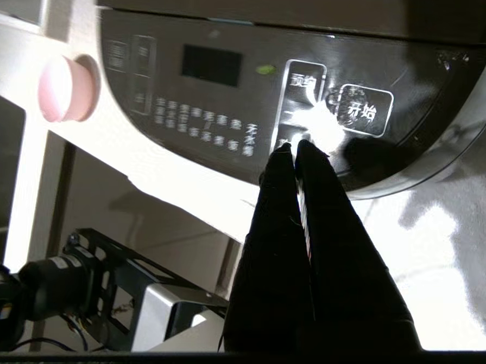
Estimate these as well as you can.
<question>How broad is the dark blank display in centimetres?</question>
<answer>1.5</answer>
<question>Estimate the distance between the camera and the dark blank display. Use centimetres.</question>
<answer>17.6</answer>
